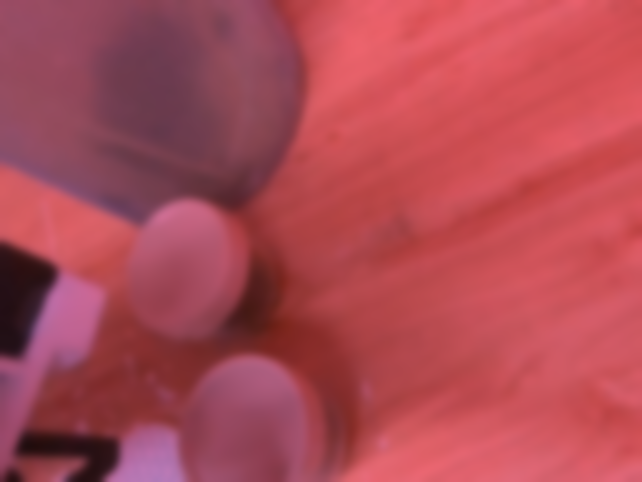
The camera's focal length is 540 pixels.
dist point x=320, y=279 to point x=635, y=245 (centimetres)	21.0
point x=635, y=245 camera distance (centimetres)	30.5
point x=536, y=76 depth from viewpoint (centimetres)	37.8
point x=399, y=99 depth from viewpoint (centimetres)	42.3
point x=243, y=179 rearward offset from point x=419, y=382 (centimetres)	10.3
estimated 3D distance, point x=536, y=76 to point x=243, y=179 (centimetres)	22.9
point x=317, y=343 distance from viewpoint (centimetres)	37.6
